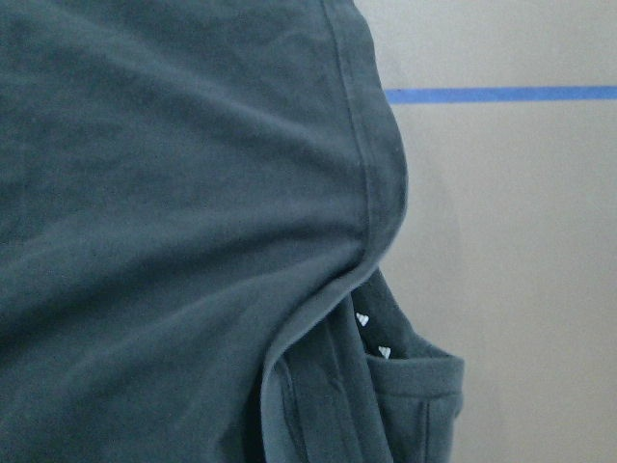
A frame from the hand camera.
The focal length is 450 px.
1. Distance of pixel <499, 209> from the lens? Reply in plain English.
0.249 metres, roughly.
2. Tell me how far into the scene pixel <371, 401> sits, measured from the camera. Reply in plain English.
Looks like 0.170 metres.
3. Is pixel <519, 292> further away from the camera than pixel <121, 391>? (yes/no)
Yes.
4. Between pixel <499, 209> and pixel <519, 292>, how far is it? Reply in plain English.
Best guess: 0.047 metres.
